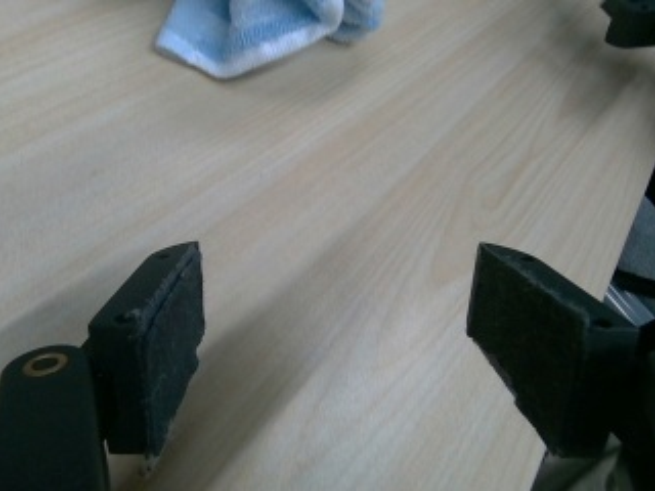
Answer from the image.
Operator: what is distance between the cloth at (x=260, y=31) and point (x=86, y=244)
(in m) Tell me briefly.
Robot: Roughly 0.096 metres in a straight line.
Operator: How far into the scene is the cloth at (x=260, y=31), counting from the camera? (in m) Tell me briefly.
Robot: It's roughly 0.158 metres from the lens.
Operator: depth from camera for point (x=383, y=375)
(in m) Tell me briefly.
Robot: 0.147 metres or so.
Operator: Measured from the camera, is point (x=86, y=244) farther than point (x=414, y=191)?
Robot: No
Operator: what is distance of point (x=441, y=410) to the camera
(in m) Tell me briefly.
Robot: 0.152 metres from the camera.
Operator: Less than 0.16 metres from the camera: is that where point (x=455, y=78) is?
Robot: No
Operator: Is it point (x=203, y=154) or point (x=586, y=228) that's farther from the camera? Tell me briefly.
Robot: Point (x=586, y=228), it's more distant.
